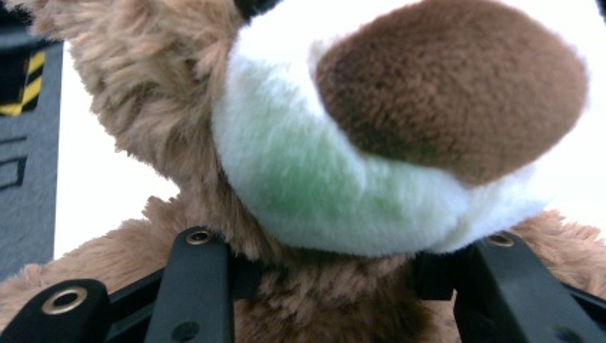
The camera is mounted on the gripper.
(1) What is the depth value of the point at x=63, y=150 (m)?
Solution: The camera is 0.291 metres from the point at x=63, y=150.
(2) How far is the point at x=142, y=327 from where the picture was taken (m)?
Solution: 0.062 metres, roughly.
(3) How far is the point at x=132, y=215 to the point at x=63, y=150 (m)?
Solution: Best guess: 0.103 metres.
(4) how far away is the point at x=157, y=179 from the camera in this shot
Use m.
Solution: Roughly 0.282 metres from the viewpoint.
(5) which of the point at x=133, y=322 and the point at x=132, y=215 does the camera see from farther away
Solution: That's the point at x=132, y=215.
